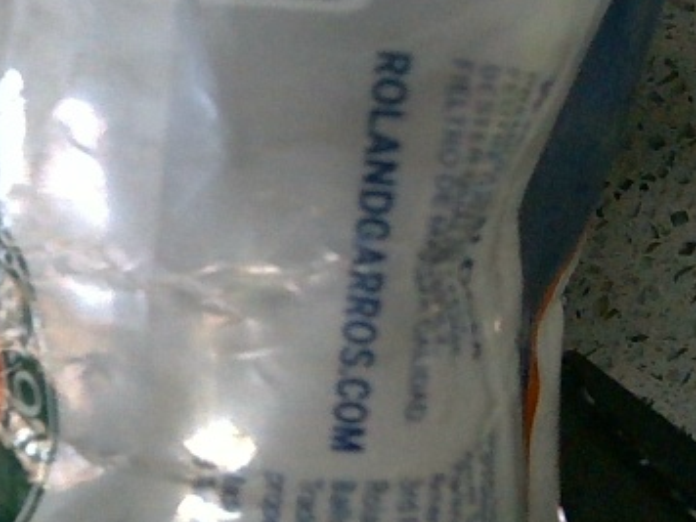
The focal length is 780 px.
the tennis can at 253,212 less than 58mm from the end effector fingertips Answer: yes
